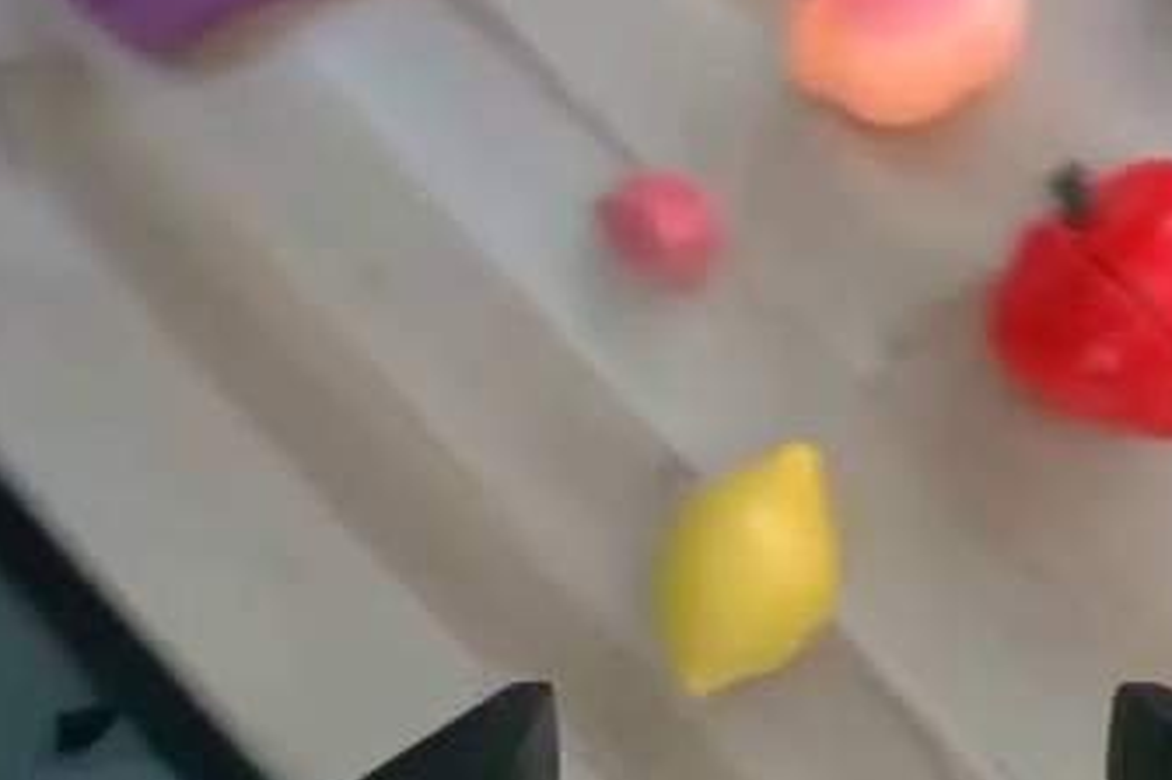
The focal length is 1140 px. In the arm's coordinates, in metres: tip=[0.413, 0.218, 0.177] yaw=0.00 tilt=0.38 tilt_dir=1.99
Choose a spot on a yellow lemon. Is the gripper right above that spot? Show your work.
Yellow lemon: at (746, 568)
Going straight down, the gripper lands at: (918, 603)
Offset right in the image ~ -0.038 m
Offset up in the image ~ 0.010 m
Image right, in the arm's axes = (cos(yaw), sin(yaw)) = (cos(0.00), sin(0.00)) = (1.000, 0.000)
Image up, in the arm's axes = (-sin(yaw), cos(yaw)) = (0.000, 1.000)
Move = offset right * image right + offset up * image up = -0.038 * (1.000, 0.000) + 0.010 * (0.000, 1.000) = (-0.038, 0.010) m
New position = tip + move = (0.413, 0.218) + (-0.038, 0.010) = (0.375, 0.228) m
Length of the move = sqrt((-0.038)**2 + 0.010**2) = 0.039 m
Lined up (within 0.02 m)? 0.039 >= 0.02, so no
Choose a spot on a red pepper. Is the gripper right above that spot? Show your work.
Red pepper: at (1135, 292)
Going straight down, the gripper lands at: (918, 603)
Offset right in the image ~ 0.046 m
Offset up in the image ~ 0.069 m
Image right, in the arm's axes = (cos(yaw), sin(yaw)) = (cos(0.00), sin(0.00)) = (1.000, 0.000)
Image up, in the arm's axes = (-sin(yaw), cos(yaw)) = (0.000, 1.000)
Move = offset right * image right + offset up * image up = 0.046 * (1.000, 0.000) + 0.069 * (0.000, 1.000) = (0.046, 0.069) m
New position = tip + move = (0.413, 0.218) + (0.046, 0.069) = (0.459, 0.287) m
Length of the move = sqrt(0.046**2 + 0.069**2) = 0.083 m
Lined up (within 0.02 m)? 0.083 >= 0.02, so no
